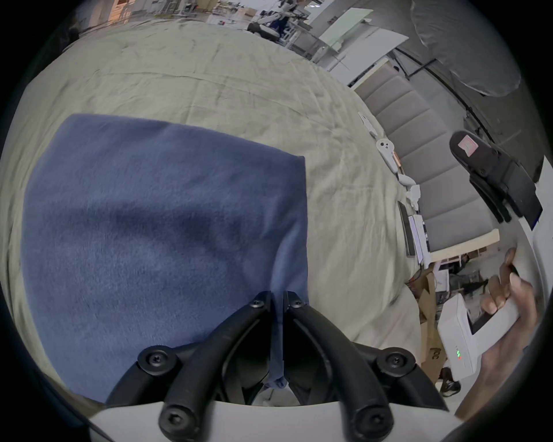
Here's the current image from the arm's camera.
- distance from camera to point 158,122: 4.3 inches
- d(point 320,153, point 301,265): 7.3 inches
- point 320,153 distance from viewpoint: 9.6 inches
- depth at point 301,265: 5.9 inches
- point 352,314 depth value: 7.0 inches
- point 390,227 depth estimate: 12.2 inches
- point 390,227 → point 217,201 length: 14.1 inches
